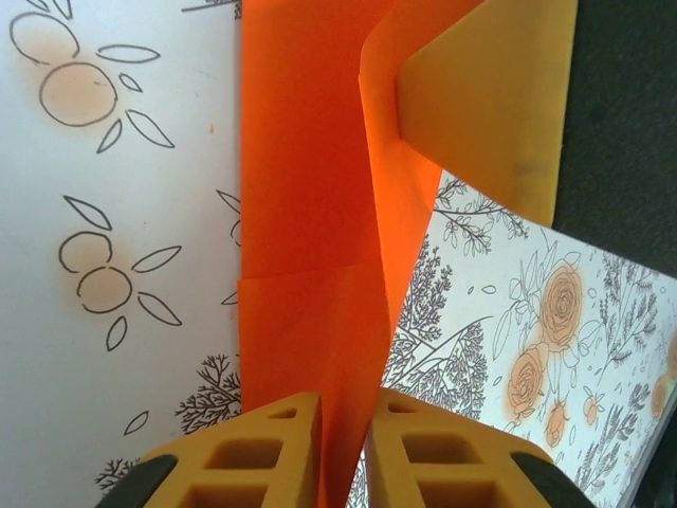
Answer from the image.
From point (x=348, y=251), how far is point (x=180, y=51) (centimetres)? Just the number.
5.9

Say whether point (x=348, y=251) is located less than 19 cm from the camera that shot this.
Yep.

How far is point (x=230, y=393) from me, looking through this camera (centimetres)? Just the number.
9.8

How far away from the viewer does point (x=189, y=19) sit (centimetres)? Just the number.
8.8

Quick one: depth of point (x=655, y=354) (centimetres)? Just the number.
27.0

